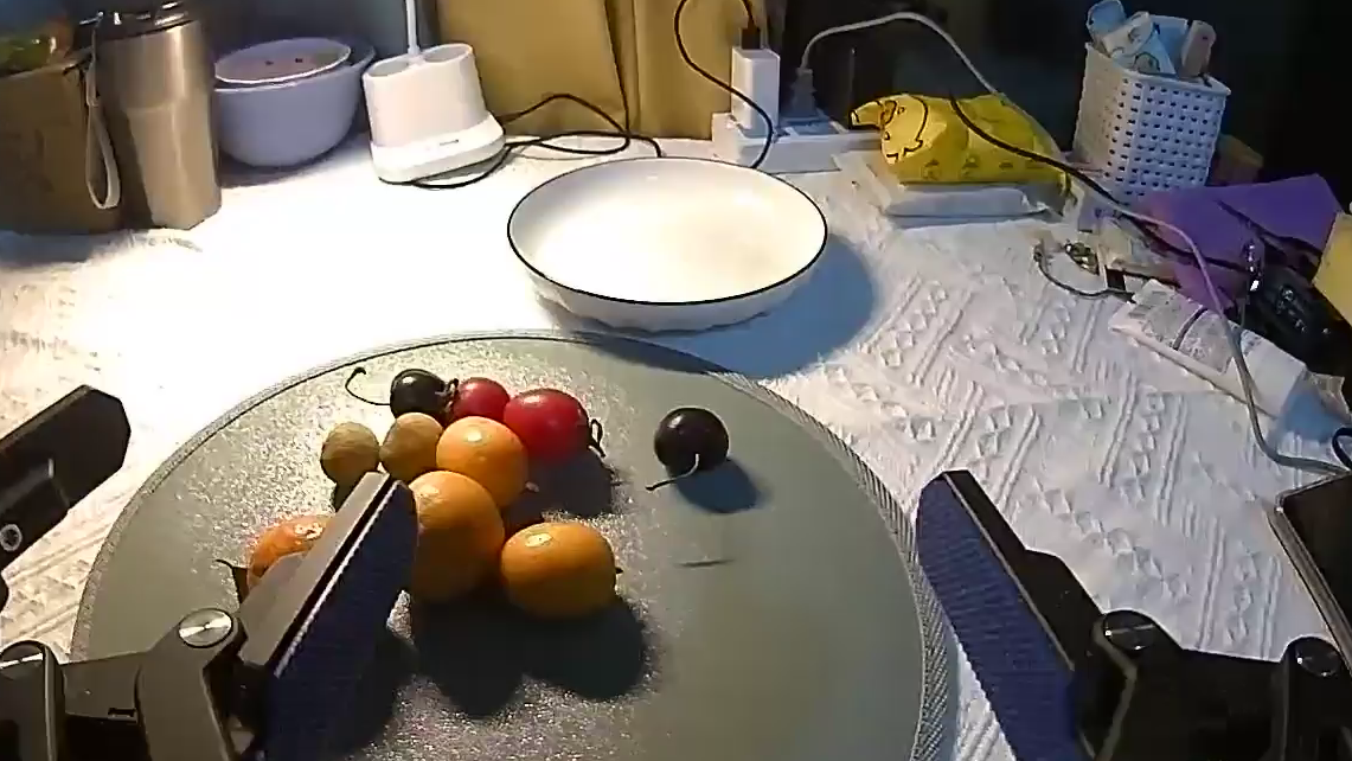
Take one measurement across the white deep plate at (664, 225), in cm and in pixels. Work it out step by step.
Physical size ≈ 17.3 cm
Opposite edges: (513, 254), (828, 235)
Size in pixels = √((828 - 513)² + (254 - 235)²) = 316 px
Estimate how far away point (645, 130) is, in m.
0.604
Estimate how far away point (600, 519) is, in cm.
25.7
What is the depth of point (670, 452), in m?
0.270
